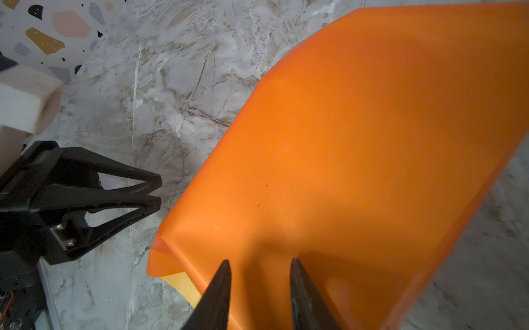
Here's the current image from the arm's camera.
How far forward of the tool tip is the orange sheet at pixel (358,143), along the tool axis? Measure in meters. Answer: 0.028m
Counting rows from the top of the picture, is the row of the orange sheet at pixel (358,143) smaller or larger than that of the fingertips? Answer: smaller
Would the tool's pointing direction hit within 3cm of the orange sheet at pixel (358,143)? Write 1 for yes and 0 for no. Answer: 0
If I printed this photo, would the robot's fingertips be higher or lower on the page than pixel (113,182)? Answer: lower
